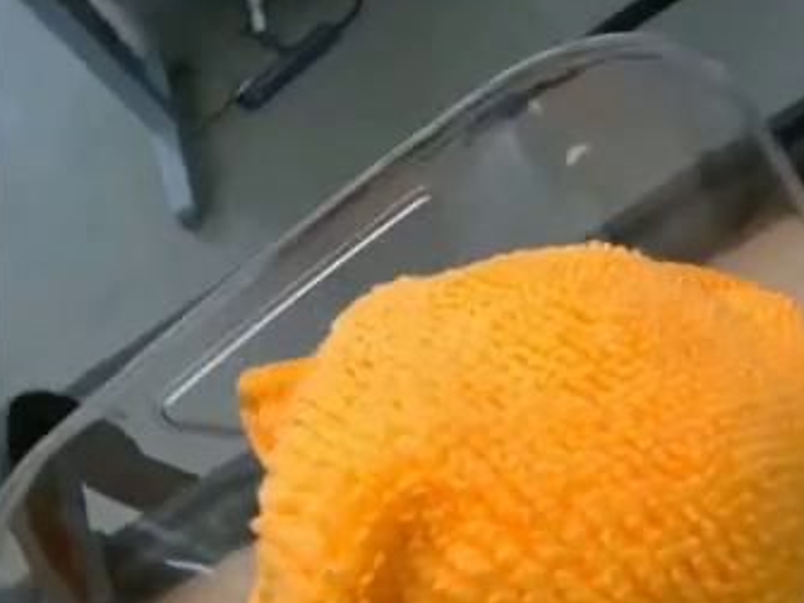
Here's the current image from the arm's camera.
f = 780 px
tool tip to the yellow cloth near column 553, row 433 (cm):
5
